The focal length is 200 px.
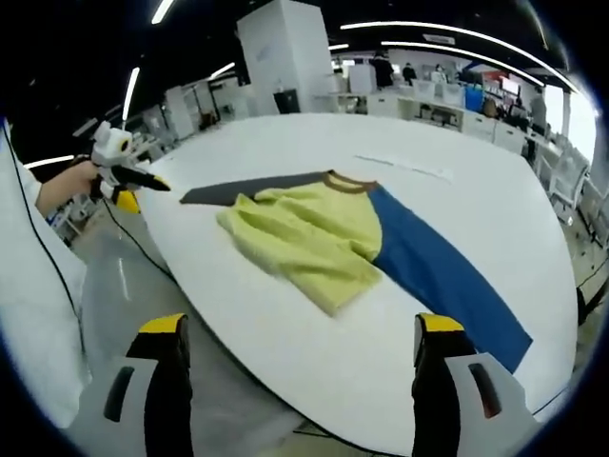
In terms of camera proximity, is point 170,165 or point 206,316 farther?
point 170,165

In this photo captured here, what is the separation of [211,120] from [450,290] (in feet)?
21.516

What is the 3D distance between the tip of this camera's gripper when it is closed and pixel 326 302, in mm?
127

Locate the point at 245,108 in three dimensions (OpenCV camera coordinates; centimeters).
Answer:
(-106.5, -232.8, 329.1)

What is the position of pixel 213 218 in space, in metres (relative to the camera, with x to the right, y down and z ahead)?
(-0.210, -0.025, 0.453)

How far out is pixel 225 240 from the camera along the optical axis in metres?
0.385

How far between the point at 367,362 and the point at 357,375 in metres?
0.020

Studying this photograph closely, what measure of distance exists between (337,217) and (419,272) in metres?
0.174

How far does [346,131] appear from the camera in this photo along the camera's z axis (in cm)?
78.1

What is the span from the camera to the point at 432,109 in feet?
9.492

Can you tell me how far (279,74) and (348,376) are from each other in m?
3.299

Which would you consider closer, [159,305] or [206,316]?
[206,316]

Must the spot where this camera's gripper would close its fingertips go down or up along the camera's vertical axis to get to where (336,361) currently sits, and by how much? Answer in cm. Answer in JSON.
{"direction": "down", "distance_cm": 9.6}

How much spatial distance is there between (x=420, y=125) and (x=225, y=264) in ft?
3.378

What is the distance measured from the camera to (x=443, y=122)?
2923 mm

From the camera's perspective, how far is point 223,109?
4.810 meters

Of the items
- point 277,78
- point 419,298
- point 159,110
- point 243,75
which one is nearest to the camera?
point 419,298

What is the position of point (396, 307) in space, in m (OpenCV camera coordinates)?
(0.123, 0.101, 0.226)

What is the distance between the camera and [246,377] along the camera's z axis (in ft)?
0.675

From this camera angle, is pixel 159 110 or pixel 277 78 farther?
pixel 159 110

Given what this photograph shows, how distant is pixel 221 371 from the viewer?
8.38 inches

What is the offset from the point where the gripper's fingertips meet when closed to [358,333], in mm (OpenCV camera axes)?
(57, 71, 85)

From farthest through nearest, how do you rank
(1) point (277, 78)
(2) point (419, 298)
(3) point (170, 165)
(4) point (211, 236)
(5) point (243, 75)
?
(5) point (243, 75), (1) point (277, 78), (3) point (170, 165), (4) point (211, 236), (2) point (419, 298)

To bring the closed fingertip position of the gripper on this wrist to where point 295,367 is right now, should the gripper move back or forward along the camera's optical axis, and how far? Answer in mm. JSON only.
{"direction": "forward", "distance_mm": 67}

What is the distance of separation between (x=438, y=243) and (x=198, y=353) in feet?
1.382

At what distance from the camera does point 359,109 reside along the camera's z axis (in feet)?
10.585

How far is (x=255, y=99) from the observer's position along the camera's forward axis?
2913 mm
